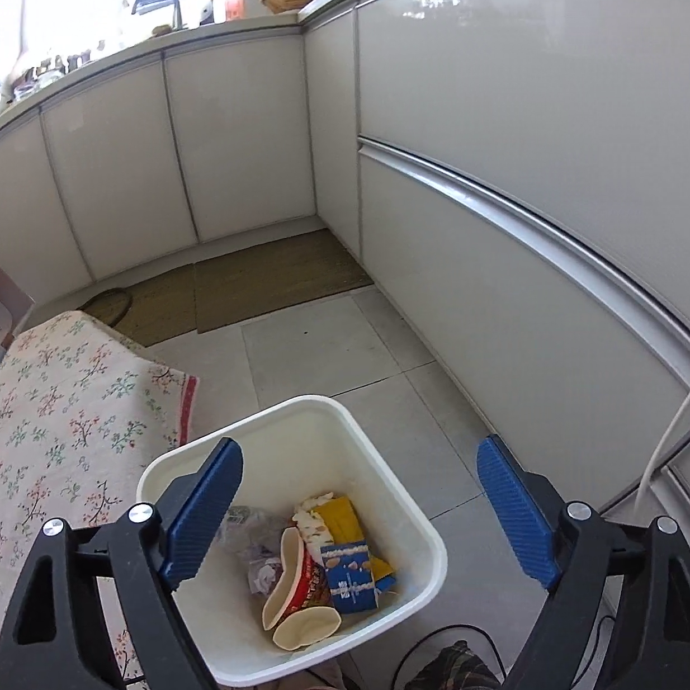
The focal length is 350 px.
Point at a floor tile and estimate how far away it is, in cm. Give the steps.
Location: (310, 350)
Edge pixels: (250, 368), (377, 335)
Apparent size = sqrt((377 - 250)**2 + (368 - 335)**2) = 131 px
True size ~ 29.2 cm
Distance = focal length * true size / apparent size = 350 * 29.2 / 131 = 78.0 cm
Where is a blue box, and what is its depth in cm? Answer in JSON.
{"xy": [350, 577], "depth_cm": 34.7}
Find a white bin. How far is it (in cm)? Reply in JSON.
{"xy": [421, 523], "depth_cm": 23.9}
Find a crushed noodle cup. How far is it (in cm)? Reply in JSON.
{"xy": [291, 581], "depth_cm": 34.0}
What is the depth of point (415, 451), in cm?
57.2
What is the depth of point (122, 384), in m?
0.348
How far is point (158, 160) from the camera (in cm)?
75.2
